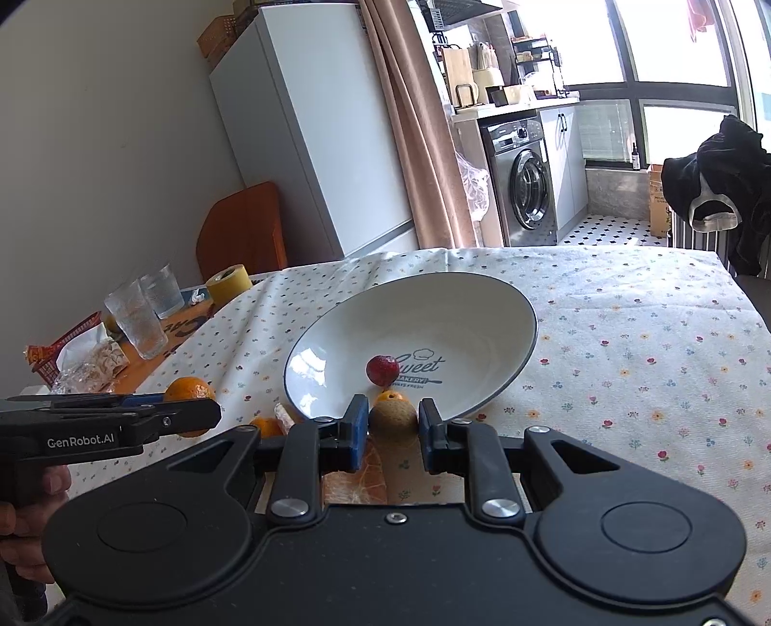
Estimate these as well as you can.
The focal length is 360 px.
1. When you look at this picture and think about how far things are from the camera, which would you say is nearer, the yellow tape roll or the fridge? Answer in a sentence.
The yellow tape roll is nearer.
2. Do you know how wide the small red fruit at (381, 368) is, in metres? Tell me briefly.
About 0.025 metres.
